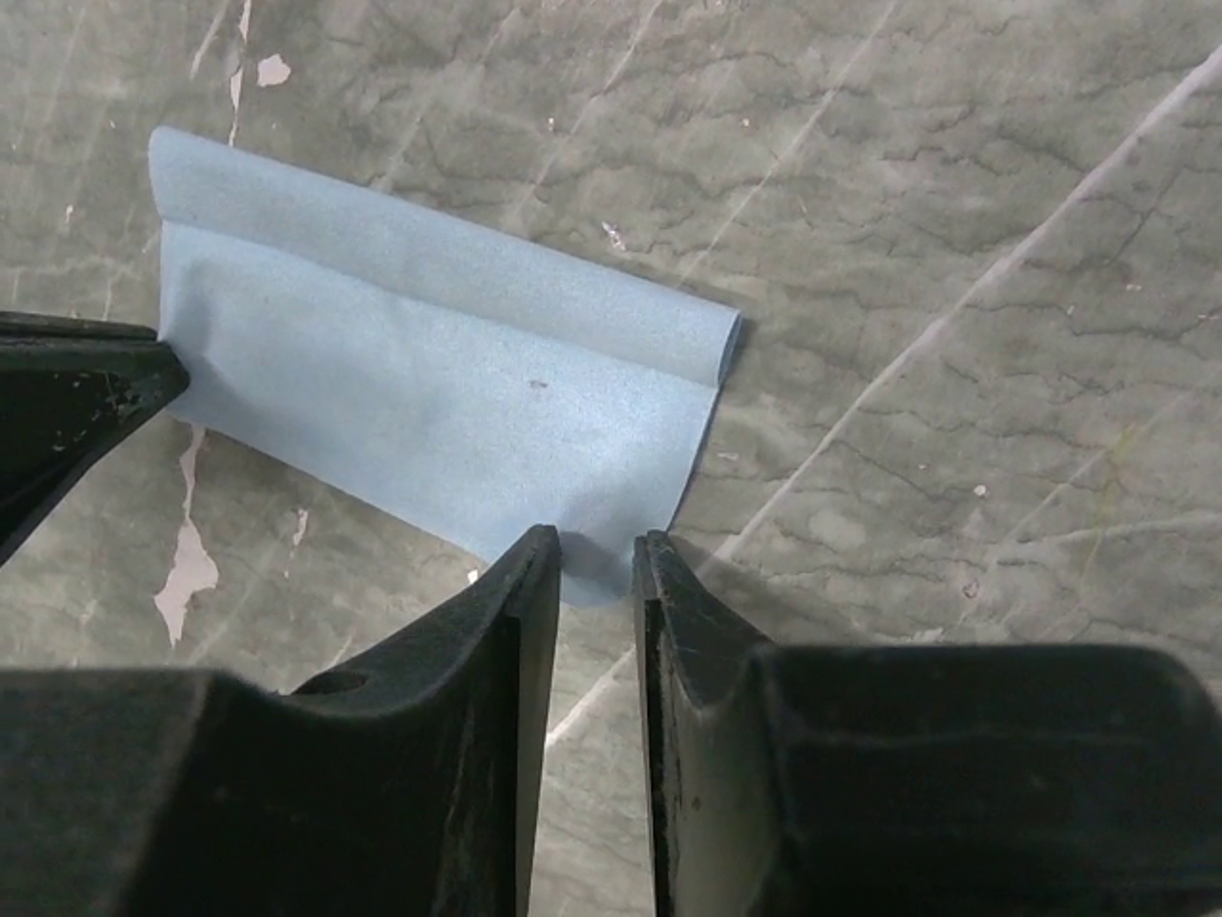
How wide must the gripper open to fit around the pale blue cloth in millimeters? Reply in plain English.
From the image, the width of the pale blue cloth is estimated at 67 mm.
